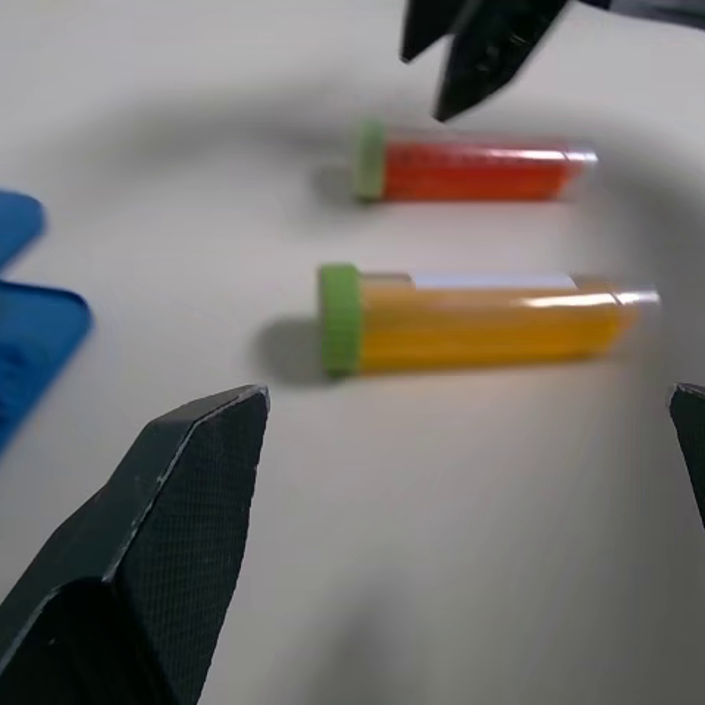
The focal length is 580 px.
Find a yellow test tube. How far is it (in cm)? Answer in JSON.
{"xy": [401, 322], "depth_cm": 17.9}
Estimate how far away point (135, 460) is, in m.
0.068
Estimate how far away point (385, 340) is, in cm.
17.9
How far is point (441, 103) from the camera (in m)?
0.209
